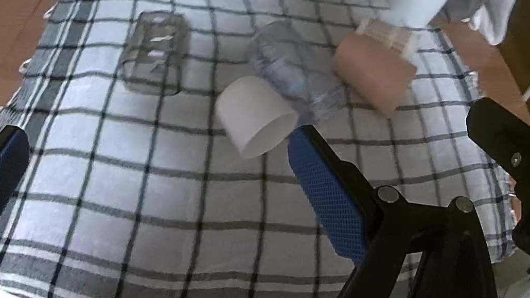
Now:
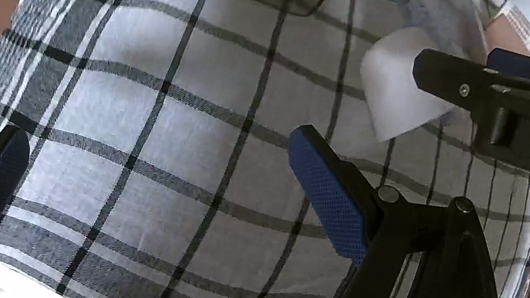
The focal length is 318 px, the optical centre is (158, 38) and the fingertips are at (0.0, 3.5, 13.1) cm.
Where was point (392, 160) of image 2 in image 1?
[268, 168]
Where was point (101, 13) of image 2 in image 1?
[47, 121]
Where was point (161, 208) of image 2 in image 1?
[104, 228]
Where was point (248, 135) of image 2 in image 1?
[149, 174]
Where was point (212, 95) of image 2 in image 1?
[122, 155]
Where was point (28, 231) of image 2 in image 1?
[22, 260]
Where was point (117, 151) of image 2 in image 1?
[70, 198]
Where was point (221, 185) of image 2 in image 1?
[137, 206]
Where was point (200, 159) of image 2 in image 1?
[121, 194]
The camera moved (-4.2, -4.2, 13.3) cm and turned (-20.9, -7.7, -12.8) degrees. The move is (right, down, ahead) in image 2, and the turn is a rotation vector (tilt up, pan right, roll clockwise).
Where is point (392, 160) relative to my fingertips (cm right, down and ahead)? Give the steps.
Same point in image 1: (268, 168)
Lens distortion: too large to triangulate
Depth by eye ≈ 17.6 cm
Right of the camera ≈ 17.5 cm
Down from the camera ≈ 9.1 cm
From the fingertips = (right, down, depth) - fingertips = (17.5, 9.1, 17.6) - (0.0, 3.5, 13.1) = (17.5, 5.6, 4.5) cm
Between the fingers? no
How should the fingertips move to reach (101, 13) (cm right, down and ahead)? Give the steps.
Same point in image 1: (47, 121)
Lens distortion: too large to triangulate
Depth by eye ≈ 22.9 cm
Right of the camera = (x - centre x) · depth / focal length = (101 - 158) · 22.9 / 318 = -4.1 cm
Down from the camera = (y - centre y) · depth / focal length = (13 - 38) · 22.9 / 318 = -1.8 cm
From the fingertips = (right, down, depth) - fingertips = (-4.1, -1.8, 22.9) - (0.0, 3.5, 13.1) = (-4.1, -5.3, 9.8) cm
Between the fingers? no
